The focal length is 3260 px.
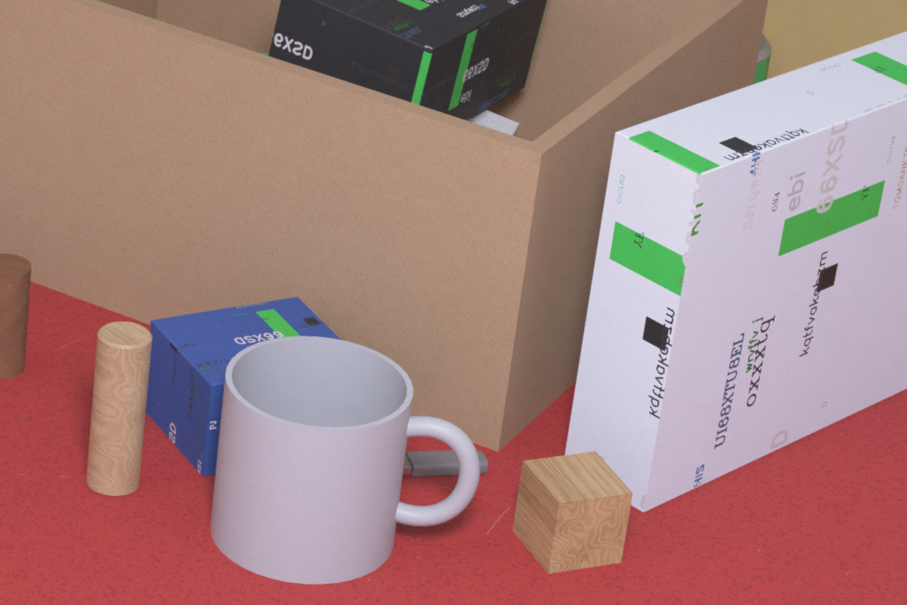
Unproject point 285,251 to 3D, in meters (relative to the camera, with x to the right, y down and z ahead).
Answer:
(-0.087, -0.026, 1.693)

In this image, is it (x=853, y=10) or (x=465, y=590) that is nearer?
(x=465, y=590)

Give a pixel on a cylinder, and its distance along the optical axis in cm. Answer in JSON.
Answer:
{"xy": [118, 408], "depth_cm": 157.0}

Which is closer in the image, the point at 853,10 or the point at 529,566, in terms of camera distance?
the point at 529,566

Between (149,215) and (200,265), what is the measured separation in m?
0.038

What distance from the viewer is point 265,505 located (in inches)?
60.29

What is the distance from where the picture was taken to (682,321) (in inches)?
62.72

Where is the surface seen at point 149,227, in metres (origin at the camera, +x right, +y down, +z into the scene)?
(-0.161, -0.040, 1.728)

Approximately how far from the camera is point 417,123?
1.625m

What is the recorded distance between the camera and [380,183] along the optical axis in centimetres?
164.9

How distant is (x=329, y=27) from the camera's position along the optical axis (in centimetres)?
176.7

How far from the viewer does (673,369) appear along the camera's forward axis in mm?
1605

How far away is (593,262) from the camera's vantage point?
171.9cm

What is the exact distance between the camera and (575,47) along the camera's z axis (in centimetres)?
190.6

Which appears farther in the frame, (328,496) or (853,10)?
(853,10)

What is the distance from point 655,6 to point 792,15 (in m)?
0.360

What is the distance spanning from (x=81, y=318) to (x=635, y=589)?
360 mm

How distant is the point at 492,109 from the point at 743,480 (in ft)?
1.181
